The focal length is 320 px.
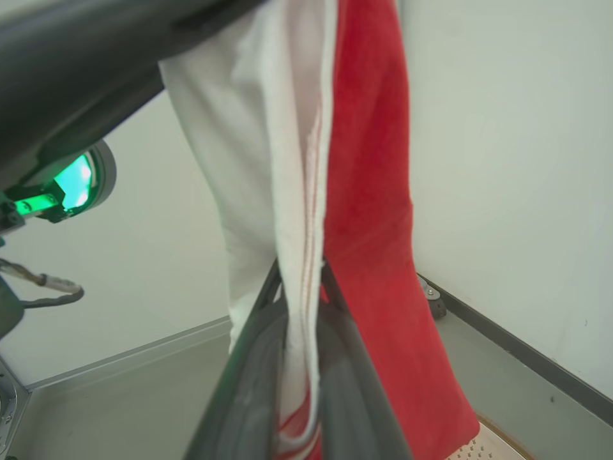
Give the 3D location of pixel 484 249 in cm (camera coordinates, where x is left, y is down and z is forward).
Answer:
(-39.4, 4.3, 67.8)

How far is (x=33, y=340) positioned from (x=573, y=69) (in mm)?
1128

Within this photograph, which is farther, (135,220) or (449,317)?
(449,317)

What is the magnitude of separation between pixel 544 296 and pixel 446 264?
0.815 feet

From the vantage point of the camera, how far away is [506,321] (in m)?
0.663

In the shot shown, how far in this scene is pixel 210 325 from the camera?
0.748 meters

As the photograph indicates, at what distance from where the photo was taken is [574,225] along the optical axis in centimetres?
50.3

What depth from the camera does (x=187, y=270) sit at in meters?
0.715

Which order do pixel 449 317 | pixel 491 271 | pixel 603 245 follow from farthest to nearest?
1. pixel 449 317
2. pixel 491 271
3. pixel 603 245

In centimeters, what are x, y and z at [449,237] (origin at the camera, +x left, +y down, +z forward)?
(-35.5, 2.1, 77.0)

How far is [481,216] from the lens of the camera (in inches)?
26.39

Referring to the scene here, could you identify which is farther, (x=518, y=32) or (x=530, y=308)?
(x=530, y=308)

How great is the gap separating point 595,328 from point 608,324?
0.024m

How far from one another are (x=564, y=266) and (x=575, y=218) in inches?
3.59

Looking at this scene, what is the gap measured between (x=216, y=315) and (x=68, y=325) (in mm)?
316

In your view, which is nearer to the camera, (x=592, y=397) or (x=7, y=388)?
(x=592, y=397)

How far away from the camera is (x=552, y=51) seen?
1.583 feet

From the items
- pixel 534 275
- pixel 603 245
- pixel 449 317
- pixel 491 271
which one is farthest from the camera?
pixel 449 317

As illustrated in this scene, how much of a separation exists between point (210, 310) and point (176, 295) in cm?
8.6

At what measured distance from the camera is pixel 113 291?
0.678 metres

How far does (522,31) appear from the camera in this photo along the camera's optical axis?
51.7cm

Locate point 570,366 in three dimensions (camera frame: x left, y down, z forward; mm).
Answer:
(-503, 258, 548)

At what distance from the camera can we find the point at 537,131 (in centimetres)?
52.8
